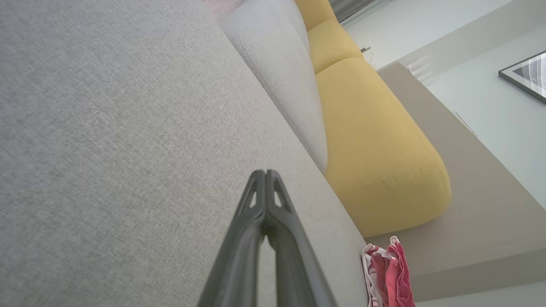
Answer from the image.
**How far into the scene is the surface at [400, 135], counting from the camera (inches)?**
33.0 in

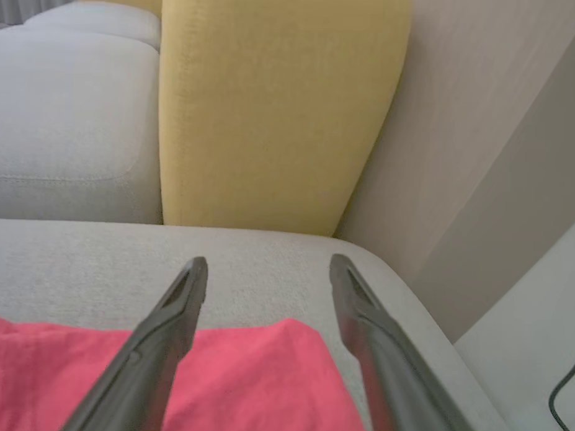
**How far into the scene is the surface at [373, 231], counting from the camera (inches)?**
19.8 in

